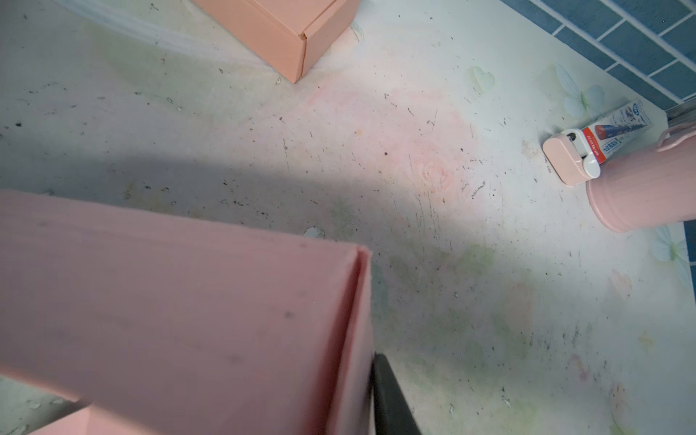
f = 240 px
Let me know the depth of the pink cap at pixel (x=576, y=158). [centimetres]
Estimated at 29.8 cm.
Checking: how far is the spot at (x=609, y=276) from my camera right now? [centimetres]
Somewhere near 30.8 cm.
For the log: distance between the pink cap at pixel (x=576, y=158) and the spot at (x=609, y=276)? [centimetres]
It's about 14.5 cm.
